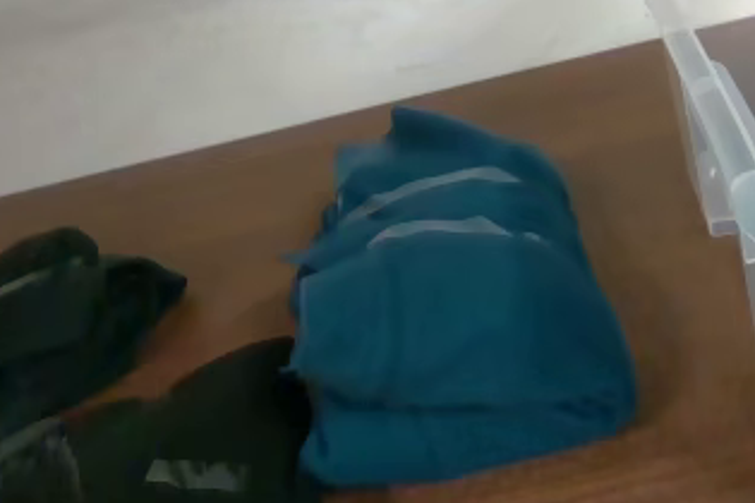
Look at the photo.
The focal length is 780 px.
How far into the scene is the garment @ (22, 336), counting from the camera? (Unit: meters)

0.389 m

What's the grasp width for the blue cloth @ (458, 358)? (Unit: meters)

0.114 m

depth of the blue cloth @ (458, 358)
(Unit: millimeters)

276 mm

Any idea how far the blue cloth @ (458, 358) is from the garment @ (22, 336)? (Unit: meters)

0.249 m

